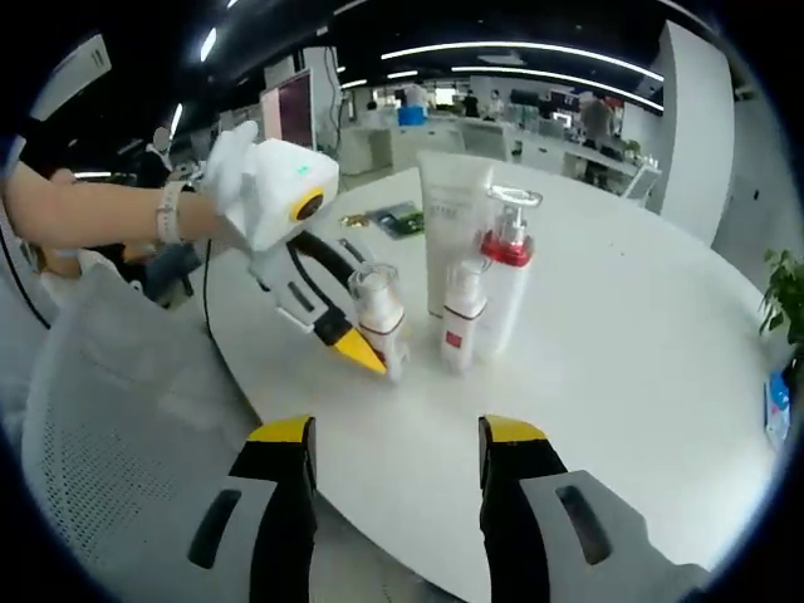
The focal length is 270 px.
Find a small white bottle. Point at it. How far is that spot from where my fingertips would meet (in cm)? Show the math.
Where the fingertips would meet: at (420, 412), depth ~ 12.8 cm
Small white bottle: at (465, 300), depth ~ 18.8 cm
Forward = object depth - fingertip depth = 18.8 - 12.8 = 6.0 cm
Right of the fingertips ~ 3.7 cm
Down from the fingertips ~ -5.7 cm
Total distance = sqrt(forward**2 + right**2 + down**2) = sqrt(6.0**2 + 3.7**2 + (-5.7)**2) = 9.1 cm
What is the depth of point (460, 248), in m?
0.207
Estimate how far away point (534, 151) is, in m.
1.782
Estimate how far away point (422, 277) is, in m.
0.373
